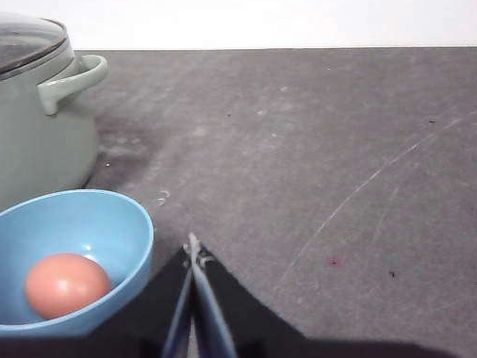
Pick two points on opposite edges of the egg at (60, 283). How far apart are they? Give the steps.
Actual size ≈ 4.8 cm
Edge pixels: (27, 301), (99, 264)
Size in the image = √((99 - 27)² + (301 - 264)²) = 81 px
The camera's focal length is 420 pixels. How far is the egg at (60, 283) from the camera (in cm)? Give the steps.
Depth = focal length × actual size / size in the image = 420 × 4.8 / 81 = 24.9 cm
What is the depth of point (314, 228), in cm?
33.2
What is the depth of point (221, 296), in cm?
9.6
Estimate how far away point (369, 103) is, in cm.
52.0
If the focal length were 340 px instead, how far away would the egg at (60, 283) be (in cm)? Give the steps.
Depth = focal length × actual size / size in the image = 340 × 4.8 / 81 = 20.1 cm
